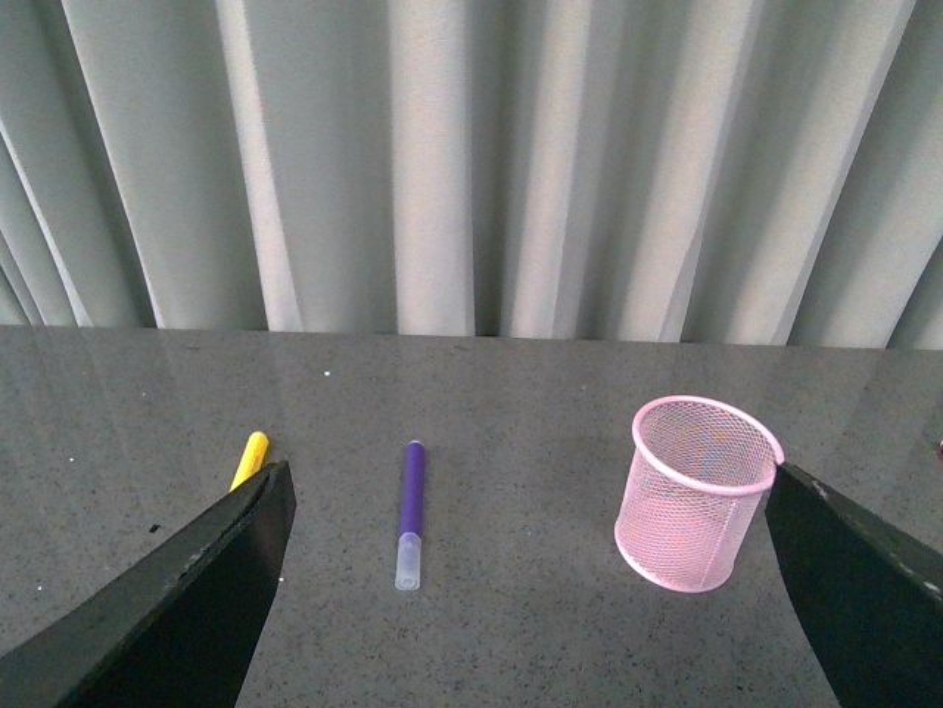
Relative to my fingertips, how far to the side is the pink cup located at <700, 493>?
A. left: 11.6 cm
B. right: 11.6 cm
B.
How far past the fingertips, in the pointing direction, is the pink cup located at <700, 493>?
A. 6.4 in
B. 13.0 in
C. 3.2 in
A.
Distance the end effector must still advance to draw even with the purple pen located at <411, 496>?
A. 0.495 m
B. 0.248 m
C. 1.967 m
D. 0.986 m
B.
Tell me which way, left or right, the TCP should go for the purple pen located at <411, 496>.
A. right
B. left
B.
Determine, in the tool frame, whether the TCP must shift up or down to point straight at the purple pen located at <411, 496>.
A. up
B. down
B.
